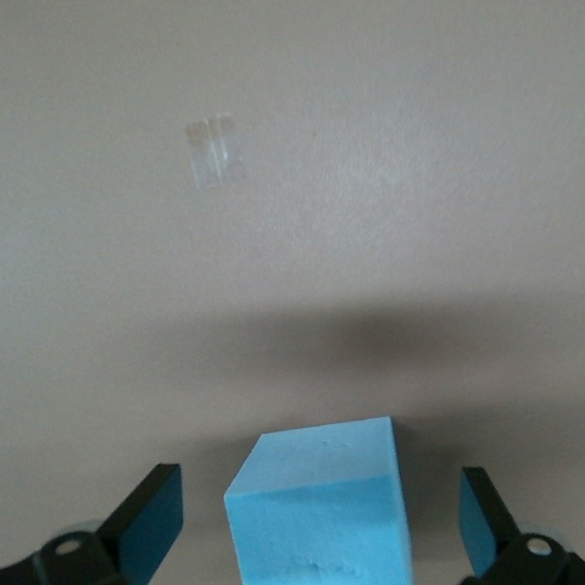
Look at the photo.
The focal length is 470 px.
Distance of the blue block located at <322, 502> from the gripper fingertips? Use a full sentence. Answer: The straight-line distance between the gripper tips and the blue block located at <322, 502> is 2.1 centimetres.
